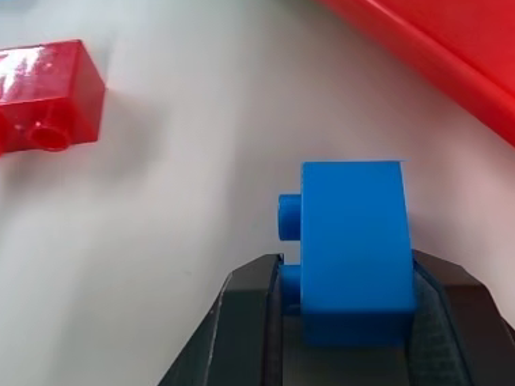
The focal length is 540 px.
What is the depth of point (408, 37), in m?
0.091
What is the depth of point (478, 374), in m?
0.062
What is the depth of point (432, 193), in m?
0.123
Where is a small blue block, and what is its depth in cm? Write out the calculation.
Pixel: (355, 253)
Endpoints: (339, 162), (353, 345)
Size in pixels = sqrt((353 - 339)^2 + (345 - 162)^2) = 184 px
Actual size: about 3.1 cm
Depth = focal length * actual size / size in pixels = 540 * 3.1 / 184 = 9.1 cm
